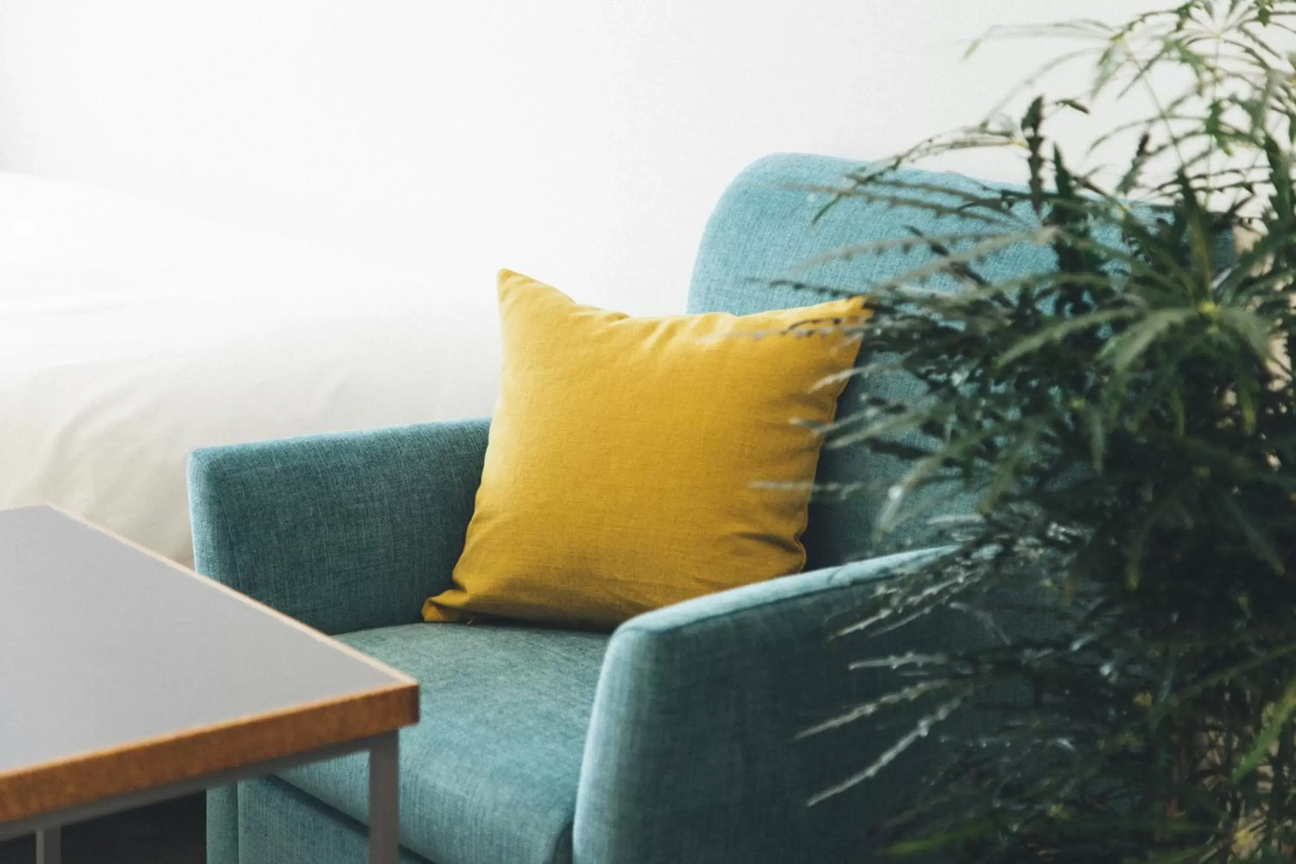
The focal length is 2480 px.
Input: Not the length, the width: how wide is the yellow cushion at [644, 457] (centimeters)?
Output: 39.9 centimeters
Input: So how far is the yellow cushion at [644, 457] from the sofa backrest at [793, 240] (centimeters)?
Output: 35.8 centimeters
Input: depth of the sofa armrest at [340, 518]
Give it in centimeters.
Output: 267.6 centimeters
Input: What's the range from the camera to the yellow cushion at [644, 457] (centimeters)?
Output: 258.4 centimeters
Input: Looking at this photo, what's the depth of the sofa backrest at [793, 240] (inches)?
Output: 109.7 inches
